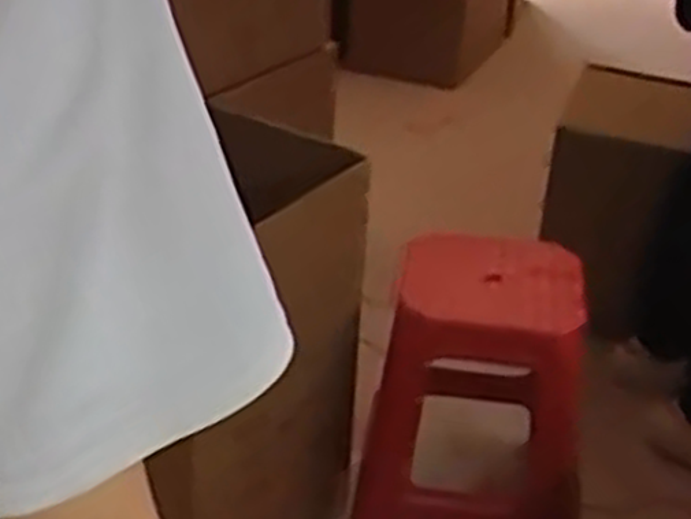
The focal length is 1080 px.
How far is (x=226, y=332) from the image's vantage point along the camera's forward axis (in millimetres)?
328

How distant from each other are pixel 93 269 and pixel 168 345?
0.041 m

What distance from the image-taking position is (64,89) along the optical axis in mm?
249

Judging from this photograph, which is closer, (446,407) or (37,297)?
(37,297)

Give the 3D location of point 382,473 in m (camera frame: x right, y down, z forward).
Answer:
(0.063, 0.361, 1.815)

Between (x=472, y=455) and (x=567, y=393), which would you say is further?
(x=472, y=455)

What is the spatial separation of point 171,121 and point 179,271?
0.044 metres

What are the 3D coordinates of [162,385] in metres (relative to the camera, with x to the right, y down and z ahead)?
(-0.053, 0.036, 0.313)

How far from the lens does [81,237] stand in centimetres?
27.5

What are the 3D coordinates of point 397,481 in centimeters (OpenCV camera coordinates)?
(8.7, 37.1, 179.8)

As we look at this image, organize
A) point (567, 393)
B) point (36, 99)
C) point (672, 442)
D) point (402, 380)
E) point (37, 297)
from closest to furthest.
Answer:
point (36, 99)
point (37, 297)
point (567, 393)
point (402, 380)
point (672, 442)

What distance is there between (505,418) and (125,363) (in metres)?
1.837

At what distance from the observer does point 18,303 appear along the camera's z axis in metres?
0.257

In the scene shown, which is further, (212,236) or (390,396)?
(390,396)

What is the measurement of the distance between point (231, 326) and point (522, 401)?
5.761 feet

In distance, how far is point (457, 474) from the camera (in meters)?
2.124

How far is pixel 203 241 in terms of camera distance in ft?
1.049

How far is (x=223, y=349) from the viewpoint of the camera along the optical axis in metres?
0.327

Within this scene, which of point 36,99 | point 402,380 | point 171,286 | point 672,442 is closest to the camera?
point 36,99

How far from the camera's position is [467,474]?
83.15 inches

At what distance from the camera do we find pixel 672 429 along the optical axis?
6.778 feet

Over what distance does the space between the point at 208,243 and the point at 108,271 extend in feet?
0.128

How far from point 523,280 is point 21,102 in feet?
5.136
